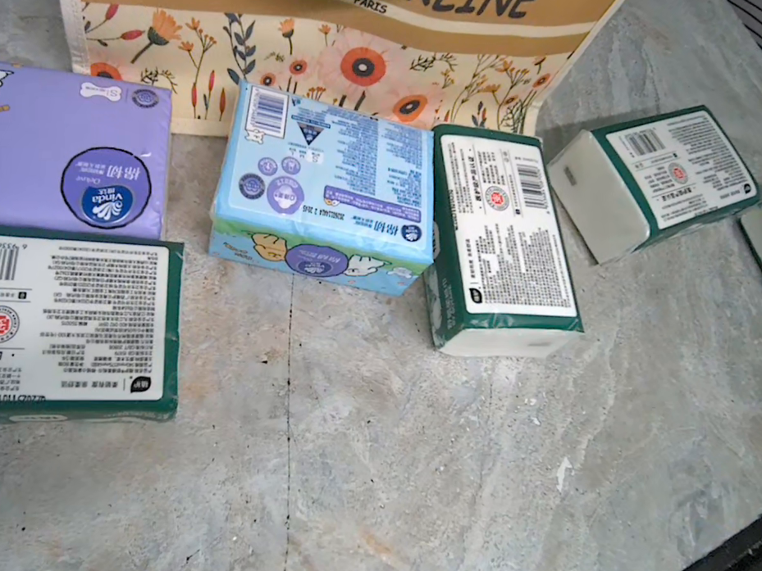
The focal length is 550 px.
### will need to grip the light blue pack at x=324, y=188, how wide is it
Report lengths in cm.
about 12.9 cm

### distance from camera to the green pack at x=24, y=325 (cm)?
about 26.3 cm

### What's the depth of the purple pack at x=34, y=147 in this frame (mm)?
about 296 mm

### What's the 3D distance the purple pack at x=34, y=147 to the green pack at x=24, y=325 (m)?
about 0.094 m

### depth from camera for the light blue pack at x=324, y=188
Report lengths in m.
about 0.331 m

